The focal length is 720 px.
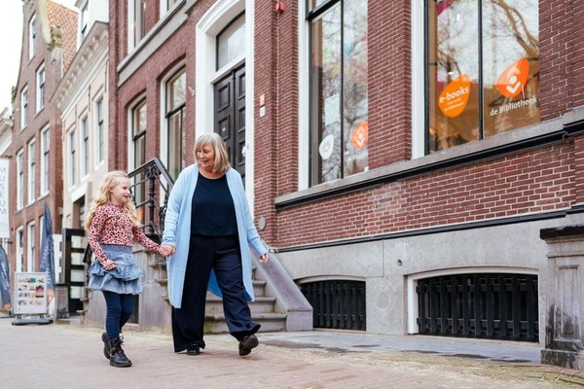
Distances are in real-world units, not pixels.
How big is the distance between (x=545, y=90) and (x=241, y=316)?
11.1 feet

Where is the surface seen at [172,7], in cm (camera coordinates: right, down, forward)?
(-240, -378, 1457)

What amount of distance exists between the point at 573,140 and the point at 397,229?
8.20 ft

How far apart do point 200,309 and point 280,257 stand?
14.8 ft

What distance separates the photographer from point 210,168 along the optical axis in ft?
18.5

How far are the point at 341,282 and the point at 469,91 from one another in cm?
291

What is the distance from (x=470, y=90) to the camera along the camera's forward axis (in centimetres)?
766

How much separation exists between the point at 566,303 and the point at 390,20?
4690 millimetres

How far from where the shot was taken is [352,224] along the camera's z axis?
8836 mm

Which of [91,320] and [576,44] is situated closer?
[576,44]

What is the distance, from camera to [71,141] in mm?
23672

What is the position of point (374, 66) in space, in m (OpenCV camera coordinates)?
(0.99, -1.54, 8.66)

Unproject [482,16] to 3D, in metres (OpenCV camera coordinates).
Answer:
(2.00, -1.87, 7.58)

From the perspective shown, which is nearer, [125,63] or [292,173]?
[292,173]

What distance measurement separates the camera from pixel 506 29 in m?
7.26

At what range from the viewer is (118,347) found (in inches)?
212

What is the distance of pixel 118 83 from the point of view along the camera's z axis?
18.2 metres

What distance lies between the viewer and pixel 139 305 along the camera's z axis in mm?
9227

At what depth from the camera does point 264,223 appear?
34.4 ft

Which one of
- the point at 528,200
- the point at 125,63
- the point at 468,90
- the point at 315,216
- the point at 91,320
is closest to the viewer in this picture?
the point at 528,200

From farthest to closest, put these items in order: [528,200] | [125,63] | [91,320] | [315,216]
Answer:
1. [125,63]
2. [91,320]
3. [315,216]
4. [528,200]

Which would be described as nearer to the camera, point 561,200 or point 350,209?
point 561,200

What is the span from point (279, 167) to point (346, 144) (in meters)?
1.31
